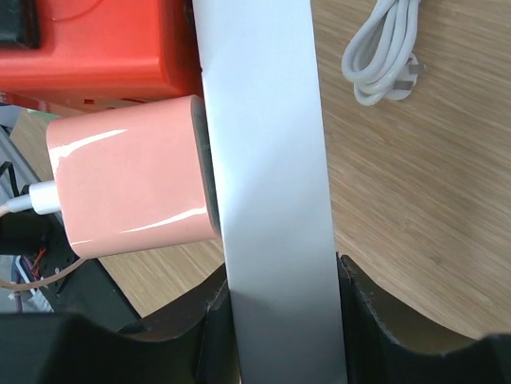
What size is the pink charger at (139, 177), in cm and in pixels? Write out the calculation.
Actual size ≈ 4.4 cm
Edge pixels: (57, 191), (211, 165)
Size in the image = √((211 − 57)² + (191 − 165)²) = 156 px
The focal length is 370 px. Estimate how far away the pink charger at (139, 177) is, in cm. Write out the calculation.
Depth = focal length × actual size ÷ size in the image = 370 × 4.4 ÷ 156 = 10.4 cm
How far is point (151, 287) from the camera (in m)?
0.420
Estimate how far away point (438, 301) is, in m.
0.268
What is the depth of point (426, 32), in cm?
29.9
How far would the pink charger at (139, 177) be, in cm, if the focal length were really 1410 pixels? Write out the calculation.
Depth = focal length × actual size ÷ size in the image = 1410 × 4.4 ÷ 156 = 39.8 cm
